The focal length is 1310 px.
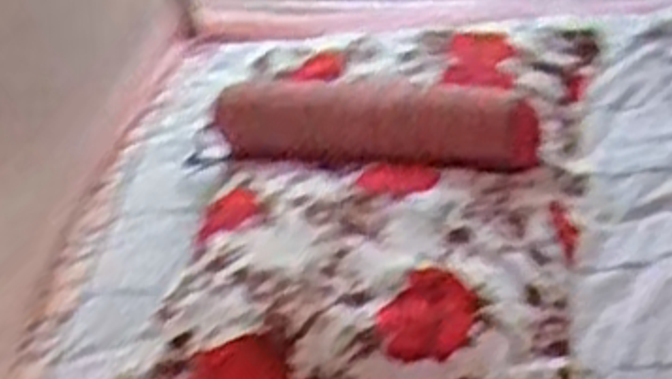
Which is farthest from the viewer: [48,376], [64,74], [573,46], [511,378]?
[64,74]

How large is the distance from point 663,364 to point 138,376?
1.456 ft

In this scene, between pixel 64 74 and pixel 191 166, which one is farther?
pixel 64 74

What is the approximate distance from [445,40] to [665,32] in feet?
0.961

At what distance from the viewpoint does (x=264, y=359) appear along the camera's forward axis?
1.121 m

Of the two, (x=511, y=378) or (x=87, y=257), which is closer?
(x=511, y=378)

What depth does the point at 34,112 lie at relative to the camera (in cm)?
170.3

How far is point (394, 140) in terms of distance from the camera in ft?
4.220

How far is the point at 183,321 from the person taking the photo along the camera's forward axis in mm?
1158

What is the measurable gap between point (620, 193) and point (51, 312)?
1.860 feet

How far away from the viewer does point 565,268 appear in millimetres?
1173

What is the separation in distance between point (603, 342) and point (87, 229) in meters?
0.571

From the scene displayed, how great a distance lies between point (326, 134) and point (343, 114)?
0.037 meters

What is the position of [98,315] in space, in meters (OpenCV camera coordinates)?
(-0.226, 0.121, 1.257)

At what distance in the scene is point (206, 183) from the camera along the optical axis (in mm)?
1390

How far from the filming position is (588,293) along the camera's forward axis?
115.5cm

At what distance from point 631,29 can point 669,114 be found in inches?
7.46

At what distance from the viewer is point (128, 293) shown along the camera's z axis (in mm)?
1278

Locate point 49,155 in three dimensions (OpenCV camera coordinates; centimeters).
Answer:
(-37.1, -4.4, 171.8)

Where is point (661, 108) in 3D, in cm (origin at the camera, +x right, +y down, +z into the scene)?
(34.8, -8.7, 139.2)

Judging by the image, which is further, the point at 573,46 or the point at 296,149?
the point at 573,46

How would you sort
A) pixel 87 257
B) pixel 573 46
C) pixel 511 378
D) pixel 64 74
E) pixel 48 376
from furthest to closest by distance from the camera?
pixel 64 74
pixel 573 46
pixel 87 257
pixel 48 376
pixel 511 378

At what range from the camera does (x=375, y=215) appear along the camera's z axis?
3.893 feet
